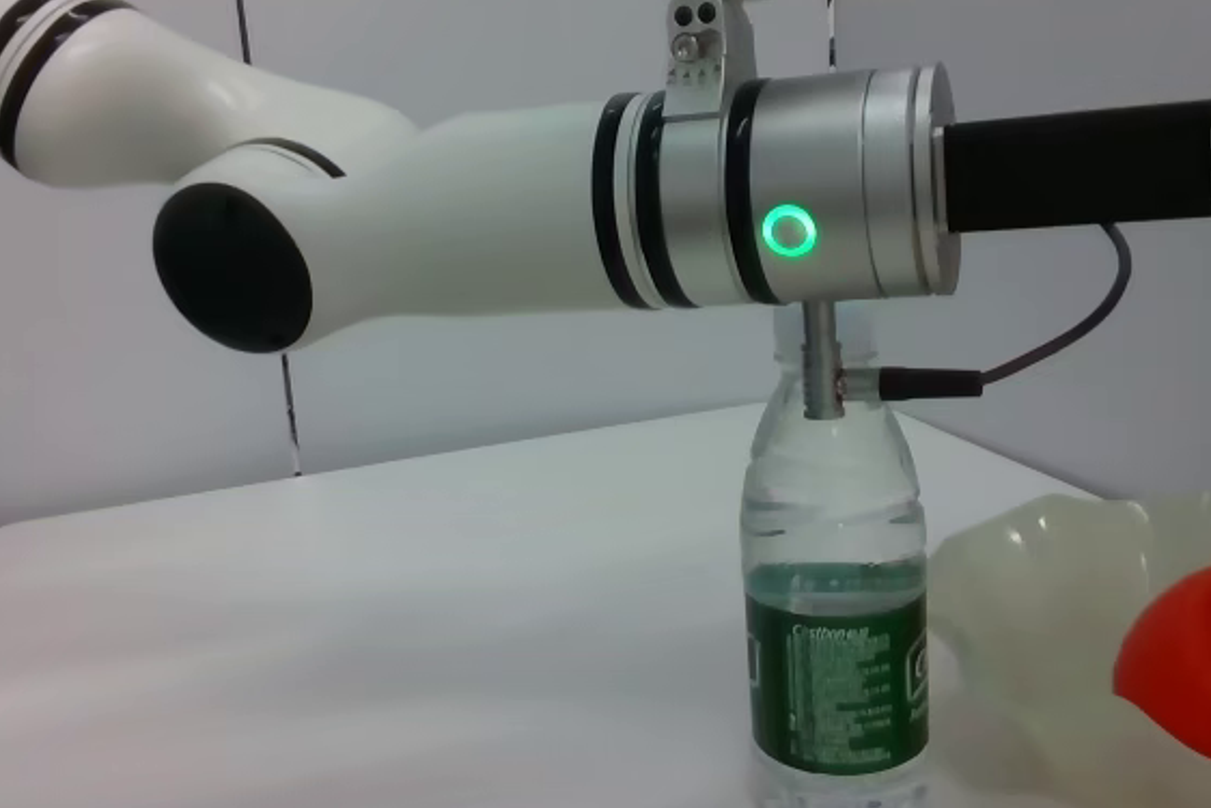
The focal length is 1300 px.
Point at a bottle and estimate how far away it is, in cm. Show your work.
Location: (834, 537)
Opposite edges: (746, 603), (923, 603)
Apparent span = 923 - 746 = 177 px
True span ≈ 5.6 cm
Depth = focal length · true span / apparent span = 1300 · 5.6 / 177 = 41.1 cm
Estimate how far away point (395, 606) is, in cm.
63.8
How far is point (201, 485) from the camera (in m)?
0.853
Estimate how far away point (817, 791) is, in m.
0.422
